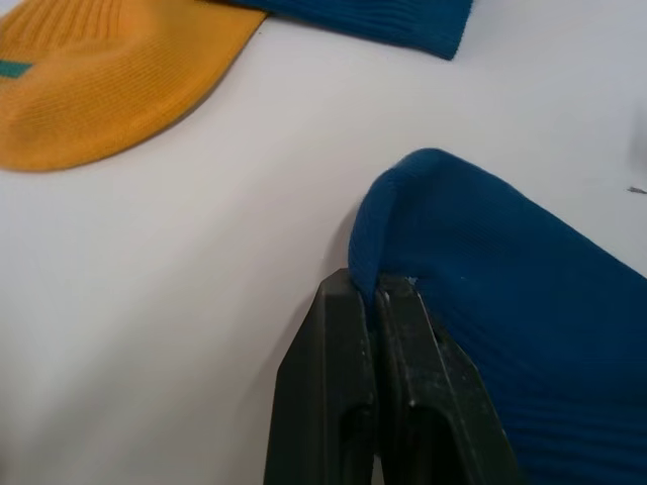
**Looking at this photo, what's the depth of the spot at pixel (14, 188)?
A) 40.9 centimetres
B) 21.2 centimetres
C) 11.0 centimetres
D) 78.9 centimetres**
C

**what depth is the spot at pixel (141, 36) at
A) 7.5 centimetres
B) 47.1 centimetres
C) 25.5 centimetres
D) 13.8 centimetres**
D

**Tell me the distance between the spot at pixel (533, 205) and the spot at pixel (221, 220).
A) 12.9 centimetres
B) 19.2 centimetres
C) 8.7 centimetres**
C

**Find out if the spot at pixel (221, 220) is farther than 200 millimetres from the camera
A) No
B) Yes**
A

